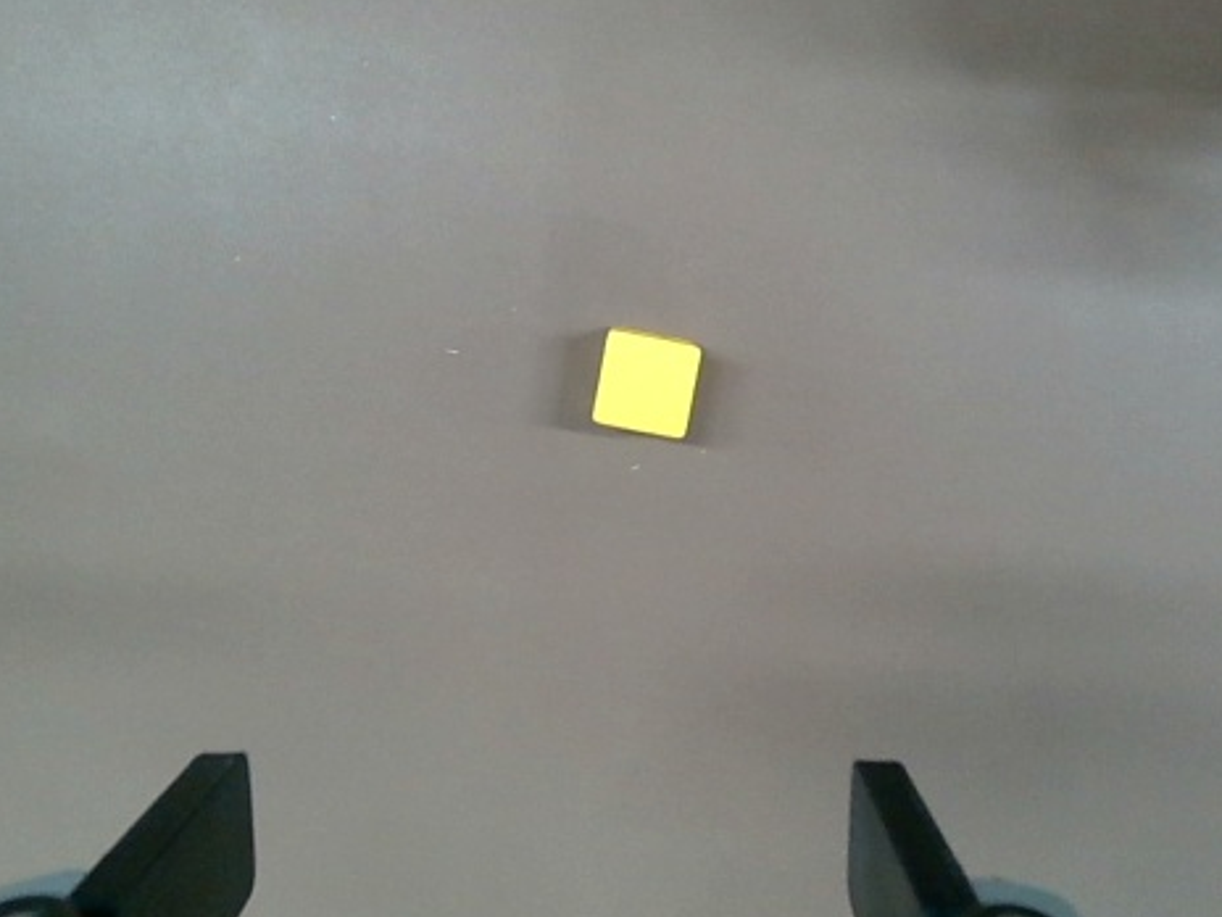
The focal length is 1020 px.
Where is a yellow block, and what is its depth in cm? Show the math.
Location: (649, 372)
Endpoints: (638, 429), (656, 336)
Size in the image = √((656 - 638)² + (429 - 336)²) = 95 px
Physical size ≈ 4.9 cm
Depth = focal length · physical size / size in the image = 1020 · 4.9 / 95 = 52.6 cm
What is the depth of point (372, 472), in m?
0.586
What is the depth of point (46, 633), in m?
0.598
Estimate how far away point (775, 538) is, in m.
0.590
